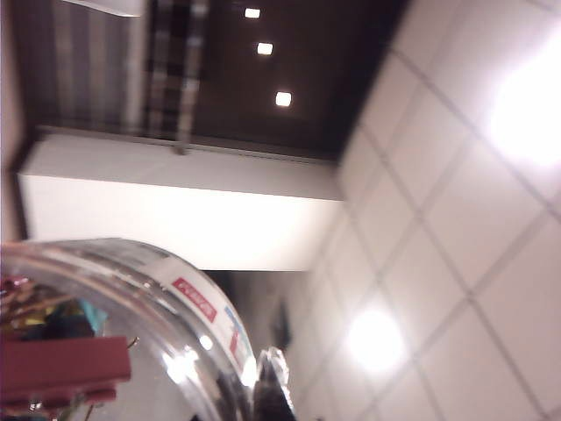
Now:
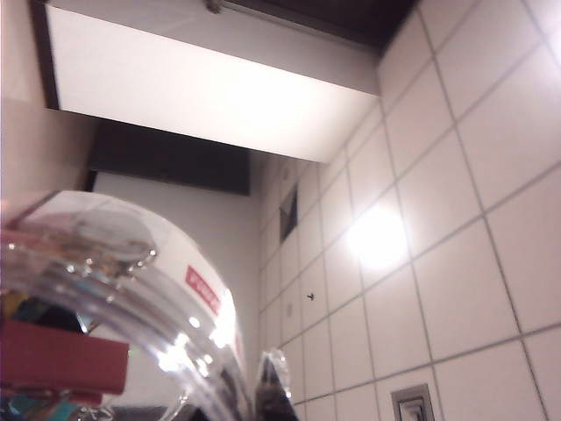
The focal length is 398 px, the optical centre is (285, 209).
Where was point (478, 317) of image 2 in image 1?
[496, 407]
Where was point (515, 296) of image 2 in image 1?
[526, 376]
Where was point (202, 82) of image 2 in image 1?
[177, 217]
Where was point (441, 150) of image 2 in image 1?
[413, 241]
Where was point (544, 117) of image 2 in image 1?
[496, 198]
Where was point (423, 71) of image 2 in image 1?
[378, 174]
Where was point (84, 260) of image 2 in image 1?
moved
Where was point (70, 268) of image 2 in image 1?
moved
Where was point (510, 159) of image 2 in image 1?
[478, 240]
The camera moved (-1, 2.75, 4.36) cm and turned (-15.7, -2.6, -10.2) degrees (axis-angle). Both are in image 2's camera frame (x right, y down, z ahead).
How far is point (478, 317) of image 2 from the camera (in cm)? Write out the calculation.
In image 1: (496, 407)
Lens distortion: small
Corrected for the turn = (496, 407) rotated by (15.7, 2.6, 10.2) degrees = (470, 320)
Disparity in x = 470 - 478 = -8 px, too small to triangulate
Estimated depth ~ 191.4 cm
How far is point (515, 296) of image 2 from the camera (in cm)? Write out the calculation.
In image 1: (526, 376)
Lens distortion: small
Corrected for the turn = (526, 376) rotated by (15.7, 2.6, 10.2) degrees = (507, 299)
Disparity in x = 507 - 515 = -8 px, too small to triangulate
Estimated depth ~ 174.4 cm
